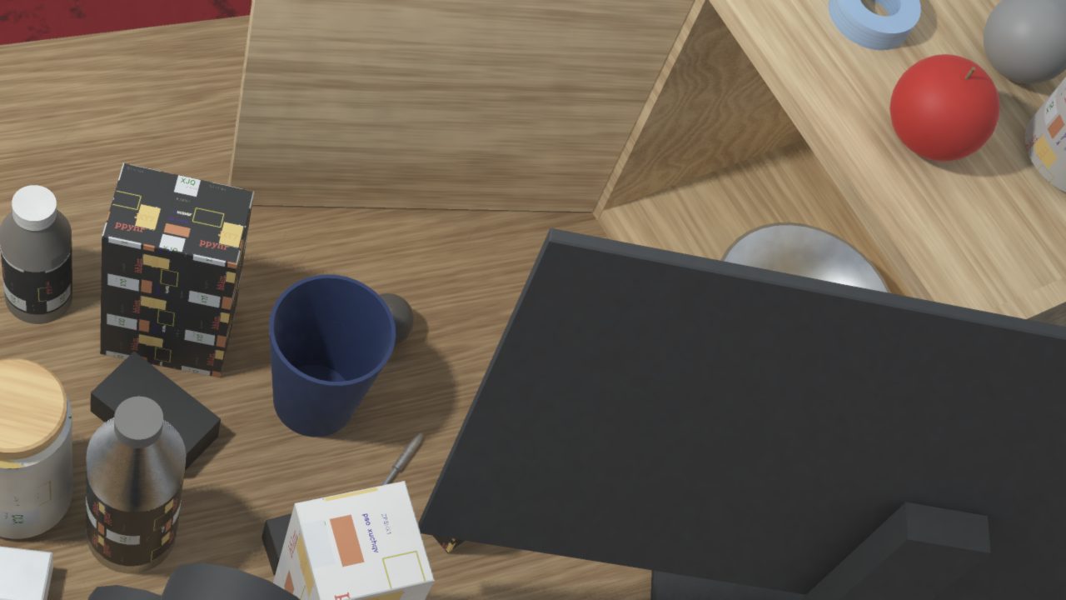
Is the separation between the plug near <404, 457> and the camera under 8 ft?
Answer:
Yes
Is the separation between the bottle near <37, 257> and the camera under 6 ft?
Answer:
Yes
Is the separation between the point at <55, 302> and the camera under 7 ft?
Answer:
Yes
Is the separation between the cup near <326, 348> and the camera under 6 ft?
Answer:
Yes
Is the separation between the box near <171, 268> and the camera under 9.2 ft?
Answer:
Yes
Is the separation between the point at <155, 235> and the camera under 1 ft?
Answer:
No
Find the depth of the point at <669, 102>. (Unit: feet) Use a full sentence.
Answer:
The depth at the point at <669, 102> is 4.2 ft.
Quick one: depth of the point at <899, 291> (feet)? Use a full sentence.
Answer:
From where the picture was taken, the point at <899, 291> is about 4.7 ft away.
